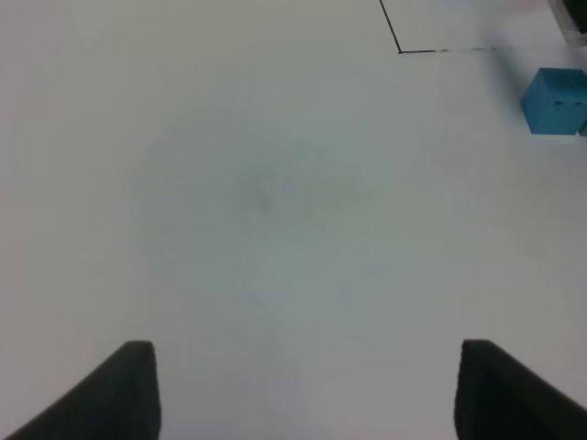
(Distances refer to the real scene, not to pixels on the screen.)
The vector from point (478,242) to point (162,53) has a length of 31.8cm.
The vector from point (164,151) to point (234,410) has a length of 21.0cm.
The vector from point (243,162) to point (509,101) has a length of 24.3cm.
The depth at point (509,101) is 49.6cm.
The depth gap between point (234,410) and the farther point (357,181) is 10.0cm.
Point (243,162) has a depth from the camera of 44.3cm.
